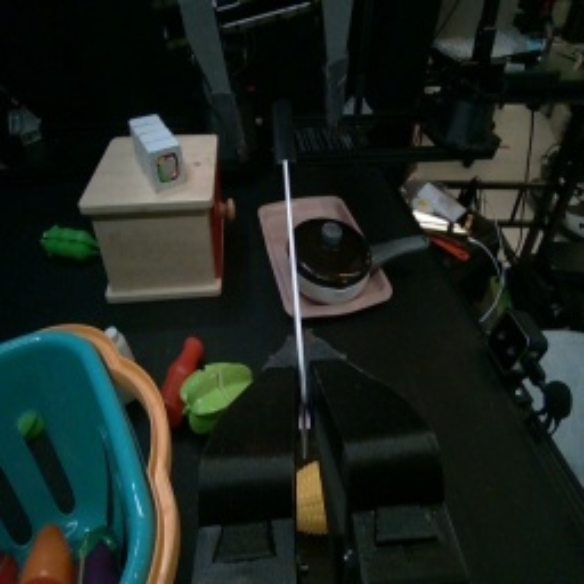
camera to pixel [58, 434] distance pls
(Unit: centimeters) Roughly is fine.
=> 27 cm
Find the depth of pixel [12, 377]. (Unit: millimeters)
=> 252 mm
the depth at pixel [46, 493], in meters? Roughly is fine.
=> 0.28 m
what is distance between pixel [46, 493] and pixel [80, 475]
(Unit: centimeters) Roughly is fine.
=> 3 cm
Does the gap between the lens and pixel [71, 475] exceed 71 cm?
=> no
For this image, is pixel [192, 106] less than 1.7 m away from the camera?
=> yes
